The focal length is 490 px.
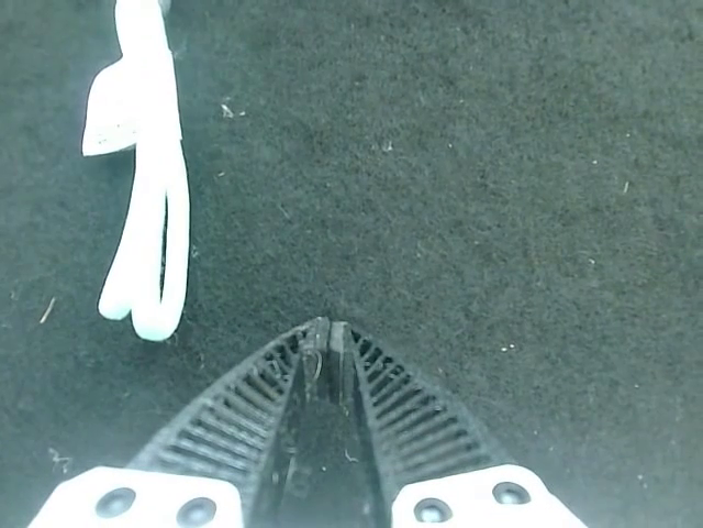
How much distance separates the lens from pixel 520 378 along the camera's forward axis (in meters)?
0.143

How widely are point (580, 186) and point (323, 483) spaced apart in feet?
0.375

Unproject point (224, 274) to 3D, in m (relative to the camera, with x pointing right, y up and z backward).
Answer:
(-0.043, -0.003, -0.155)

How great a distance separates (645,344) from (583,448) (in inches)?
1.34

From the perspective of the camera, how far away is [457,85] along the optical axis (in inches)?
6.20

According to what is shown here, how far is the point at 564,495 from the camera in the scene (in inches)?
5.39

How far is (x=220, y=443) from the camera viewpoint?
0.291 feet

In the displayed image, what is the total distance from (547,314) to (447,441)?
0.070 metres

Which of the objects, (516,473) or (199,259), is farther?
(199,259)

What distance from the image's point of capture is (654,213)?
147mm

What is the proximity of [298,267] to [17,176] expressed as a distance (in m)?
0.101

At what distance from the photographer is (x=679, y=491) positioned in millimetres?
135

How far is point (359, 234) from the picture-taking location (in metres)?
0.153

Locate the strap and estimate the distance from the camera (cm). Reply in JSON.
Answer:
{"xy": [149, 210], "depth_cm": 13.2}

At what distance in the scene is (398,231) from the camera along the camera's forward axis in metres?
0.152

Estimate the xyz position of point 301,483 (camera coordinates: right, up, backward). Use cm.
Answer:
(-1.7, -6.1, -13.8)

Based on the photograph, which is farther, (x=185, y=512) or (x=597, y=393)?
(x=597, y=393)
